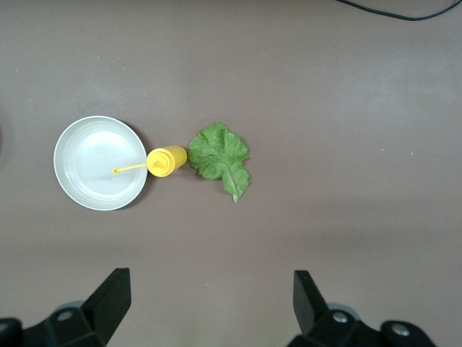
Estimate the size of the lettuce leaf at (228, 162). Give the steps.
Physical span ≈ 14.1 cm
Edges: (195, 136), (248, 178)
Span in the image = √((248 - 195)² + (178 - 136)²) = 68 px
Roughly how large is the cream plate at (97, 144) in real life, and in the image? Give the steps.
Physical span ≈ 19.8 cm
Edges: (100, 116), (100, 210)
Span in the image = 210 - 116 = 94 px
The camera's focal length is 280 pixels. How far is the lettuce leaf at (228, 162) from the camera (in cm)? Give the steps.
Depth = focal length · physical span / span in the image = 280 · 14.1 / 68 = 58.1 cm
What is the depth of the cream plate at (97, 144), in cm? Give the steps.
Depth = focal length · physical span / span in the image = 280 · 19.8 / 94 = 59.0 cm
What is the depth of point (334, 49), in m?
0.568
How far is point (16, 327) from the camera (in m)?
0.108
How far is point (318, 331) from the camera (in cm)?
9.7
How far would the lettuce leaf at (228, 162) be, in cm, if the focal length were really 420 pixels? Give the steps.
Depth = focal length · physical span / span in the image = 420 · 14.1 / 68 = 87.1 cm
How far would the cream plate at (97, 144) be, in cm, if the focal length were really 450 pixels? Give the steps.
Depth = focal length · physical span / span in the image = 450 · 19.8 / 94 = 94.8 cm
